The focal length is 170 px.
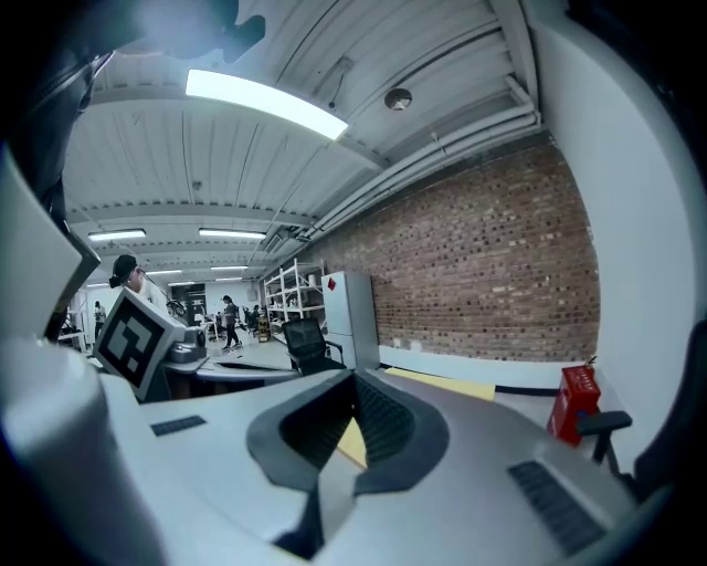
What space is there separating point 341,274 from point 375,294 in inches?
26.19

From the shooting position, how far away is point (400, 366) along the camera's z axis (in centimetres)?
220.5

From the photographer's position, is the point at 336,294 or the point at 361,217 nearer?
the point at 336,294

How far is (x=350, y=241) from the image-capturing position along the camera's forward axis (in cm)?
279.5

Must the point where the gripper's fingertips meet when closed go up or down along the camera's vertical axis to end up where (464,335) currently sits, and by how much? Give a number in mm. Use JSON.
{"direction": "down", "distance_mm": 482}

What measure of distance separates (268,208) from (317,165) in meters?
1.258

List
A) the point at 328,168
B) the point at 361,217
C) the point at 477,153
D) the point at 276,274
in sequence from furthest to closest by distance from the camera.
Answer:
the point at 276,274 > the point at 361,217 > the point at 328,168 > the point at 477,153

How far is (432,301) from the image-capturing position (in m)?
1.849

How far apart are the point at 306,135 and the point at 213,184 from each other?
1.469 meters

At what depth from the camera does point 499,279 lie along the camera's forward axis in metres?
1.312

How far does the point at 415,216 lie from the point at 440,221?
0.325 m

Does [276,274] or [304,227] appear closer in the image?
[304,227]

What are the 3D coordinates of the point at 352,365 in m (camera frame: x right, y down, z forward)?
(-0.035, 1.042, 2.073)

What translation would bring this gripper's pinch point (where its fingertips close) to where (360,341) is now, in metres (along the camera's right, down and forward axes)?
(0.074, 0.678, 2.049)

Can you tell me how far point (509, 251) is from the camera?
1222 mm

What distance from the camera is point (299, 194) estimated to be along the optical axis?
2371 mm

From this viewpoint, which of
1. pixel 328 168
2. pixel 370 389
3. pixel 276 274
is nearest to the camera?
pixel 370 389

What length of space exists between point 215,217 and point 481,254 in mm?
3525

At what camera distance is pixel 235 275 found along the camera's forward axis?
4.407 m

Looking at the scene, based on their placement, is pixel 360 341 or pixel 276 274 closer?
pixel 360 341

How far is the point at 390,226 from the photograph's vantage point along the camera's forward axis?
2.191 meters

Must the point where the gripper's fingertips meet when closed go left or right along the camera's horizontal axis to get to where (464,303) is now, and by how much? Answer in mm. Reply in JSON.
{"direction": "right", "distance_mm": 1154}

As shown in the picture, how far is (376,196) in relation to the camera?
2086 mm

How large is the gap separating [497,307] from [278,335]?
4853 mm

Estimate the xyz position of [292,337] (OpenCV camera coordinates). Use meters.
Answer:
(-0.724, 0.592, 1.799)

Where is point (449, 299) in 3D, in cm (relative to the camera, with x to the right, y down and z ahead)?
(102.9, 14.5, 170.5)

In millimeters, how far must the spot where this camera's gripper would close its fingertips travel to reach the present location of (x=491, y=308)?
1863
